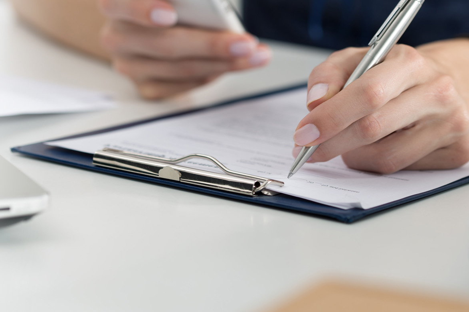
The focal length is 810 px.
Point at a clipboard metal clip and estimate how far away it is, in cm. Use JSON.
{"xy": [185, 171], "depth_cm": 43.2}
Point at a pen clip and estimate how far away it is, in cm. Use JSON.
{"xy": [390, 19], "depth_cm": 44.2}
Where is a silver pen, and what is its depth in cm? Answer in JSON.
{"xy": [379, 47], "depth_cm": 43.9}
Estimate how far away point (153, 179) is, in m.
0.440
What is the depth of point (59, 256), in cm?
36.3
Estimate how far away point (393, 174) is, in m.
0.454
